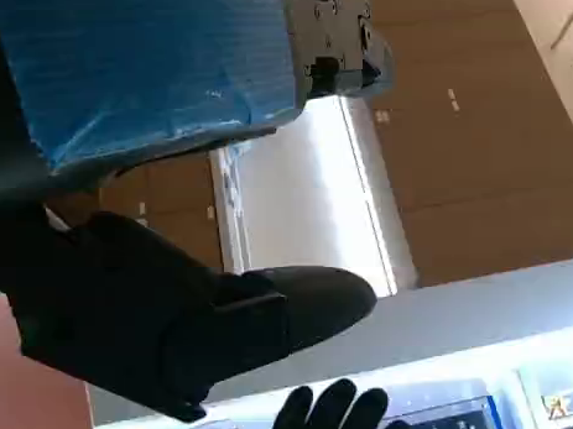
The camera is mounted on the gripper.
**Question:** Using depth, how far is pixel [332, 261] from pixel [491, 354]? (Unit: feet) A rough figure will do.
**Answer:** approximately 3 feet

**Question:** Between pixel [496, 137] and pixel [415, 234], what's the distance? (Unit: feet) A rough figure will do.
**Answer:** approximately 2 feet

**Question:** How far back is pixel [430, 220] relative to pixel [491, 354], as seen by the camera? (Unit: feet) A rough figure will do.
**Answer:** approximately 3 feet

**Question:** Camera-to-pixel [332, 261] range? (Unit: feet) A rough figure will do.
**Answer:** approximately 7 feet

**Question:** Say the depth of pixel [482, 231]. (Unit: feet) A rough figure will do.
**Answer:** approximately 6 feet

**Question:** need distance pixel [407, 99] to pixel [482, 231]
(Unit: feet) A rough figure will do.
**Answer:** approximately 2 feet

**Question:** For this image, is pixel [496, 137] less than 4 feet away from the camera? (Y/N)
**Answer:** N

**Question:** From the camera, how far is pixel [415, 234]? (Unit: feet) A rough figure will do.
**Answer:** approximately 6 feet

